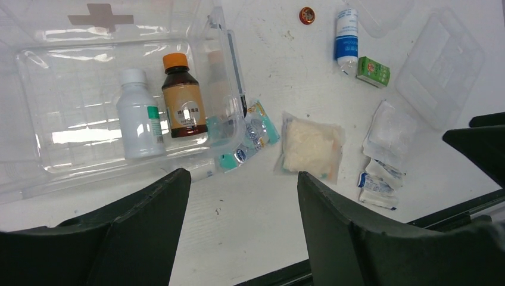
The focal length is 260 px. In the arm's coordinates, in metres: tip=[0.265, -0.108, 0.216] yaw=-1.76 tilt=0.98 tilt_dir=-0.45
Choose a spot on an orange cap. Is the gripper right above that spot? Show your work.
Orange cap: pixel (174, 59)
Where the gripper would land: (195, 166)
Offset right in the picture: about -0.028 m
Offset up in the picture: about 0.126 m
Picture right, in the arm's axes = (cos(yaw), sin(yaw)) = (cos(-1.76), sin(-1.76)) = (-0.188, -0.982)
Picture up, in the arm's axes = (-sin(yaw), cos(yaw)) = (0.982, -0.188)
Move = offset right * picture right + offset up * picture up = -0.028 * (-0.188, -0.982) + 0.126 * (0.982, -0.188) = (0.129, 0.004) m
Goal = tip + move = (0.265, -0.108) + (0.129, 0.004) = (0.394, -0.104) m
Distance to move = sqrt(0.129^2 + 0.004^2) = 0.129 m
Lined up (within 0.02 m)? 0.129 >= 0.02, so no
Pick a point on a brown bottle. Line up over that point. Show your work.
Brown bottle: pixel (181, 87)
Where the gripper would land: (195, 166)
Offset right in the picture: about -0.019 m
Offset up in the picture: about 0.091 m
Picture right, in the arm's axes = (cos(yaw), sin(yaw)) = (cos(-1.76), sin(-1.76)) = (-0.188, -0.982)
Picture up, in the arm's axes = (-sin(yaw), cos(yaw)) = (0.982, -0.188)
Move = offset right * picture right + offset up * picture up = -0.019 * (-0.188, -0.982) + 0.091 * (0.982, -0.188) = (0.093, 0.002) m
Goal = tip + move = (0.265, -0.108) + (0.093, 0.002) = (0.358, -0.106) m
Distance to move = sqrt(0.093^2 + 0.002^2) = 0.093 m
Lined up to begin with (within 0.02 m)? 0.093 >= 0.02, so no
